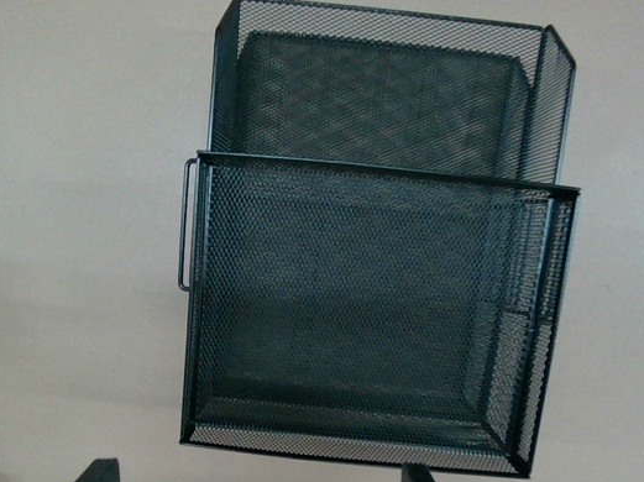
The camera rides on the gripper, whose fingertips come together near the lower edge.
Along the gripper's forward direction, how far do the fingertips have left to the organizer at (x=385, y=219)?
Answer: 30.4 centimeters
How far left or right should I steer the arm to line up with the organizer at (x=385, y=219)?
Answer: 9.8 centimeters right
